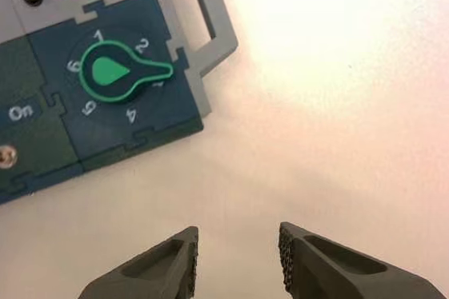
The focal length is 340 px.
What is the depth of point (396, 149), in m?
0.370
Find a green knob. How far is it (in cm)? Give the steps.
Location: (114, 73)
Opposite edges: (111, 102), (134, 51)
Span in pixels = √((134 - 111)² + (102 - 51)²) = 56 px
Real span ≈ 3.9 cm
Distance = focal length × real span / span in pixels = 340 × 3.9 / 56 = 23.7 cm
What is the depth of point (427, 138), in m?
0.372
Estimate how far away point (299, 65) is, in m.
0.350
